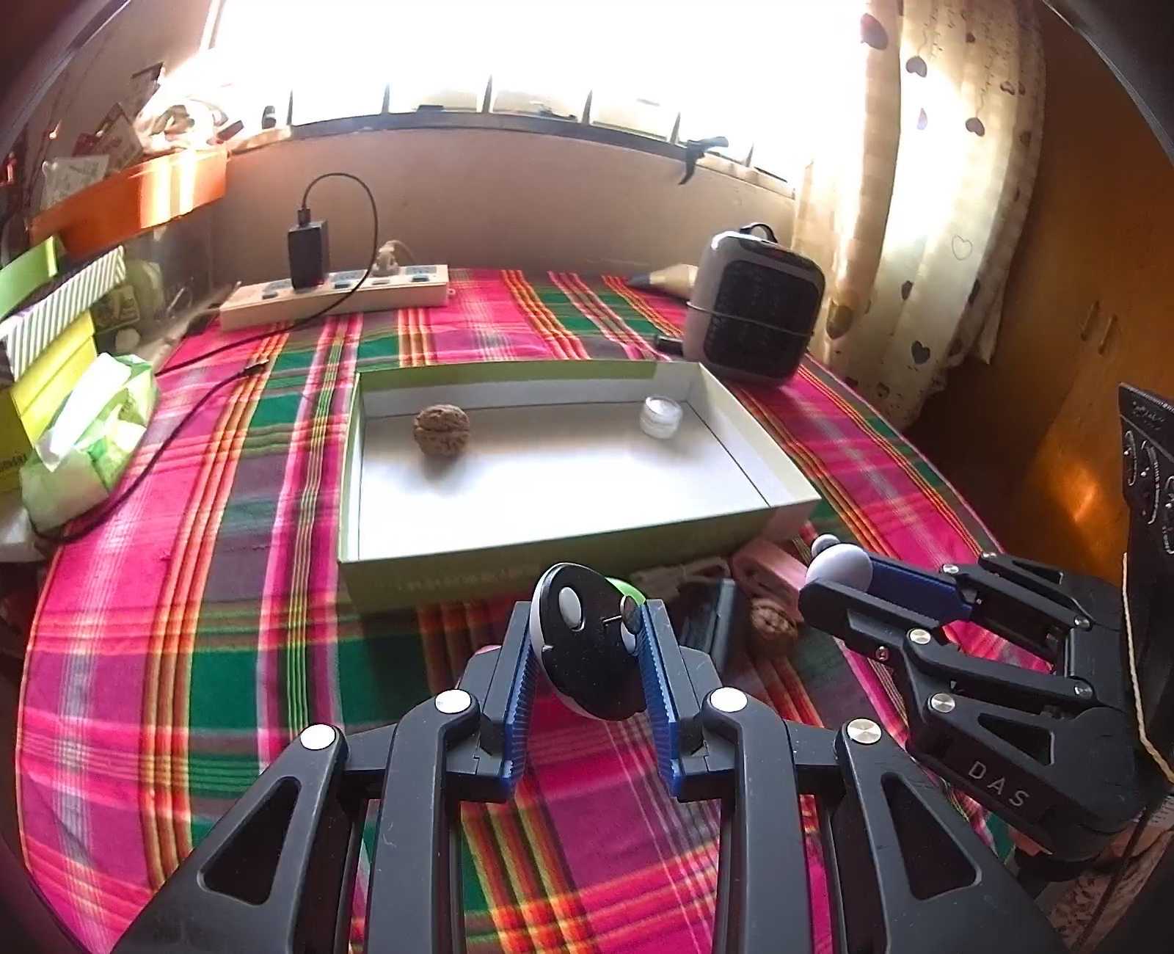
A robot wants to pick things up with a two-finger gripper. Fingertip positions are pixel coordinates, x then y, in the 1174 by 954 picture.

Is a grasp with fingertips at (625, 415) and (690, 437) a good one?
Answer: Yes

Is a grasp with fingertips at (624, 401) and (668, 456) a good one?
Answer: No

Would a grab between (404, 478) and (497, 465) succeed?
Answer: No

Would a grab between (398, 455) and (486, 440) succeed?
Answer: Yes

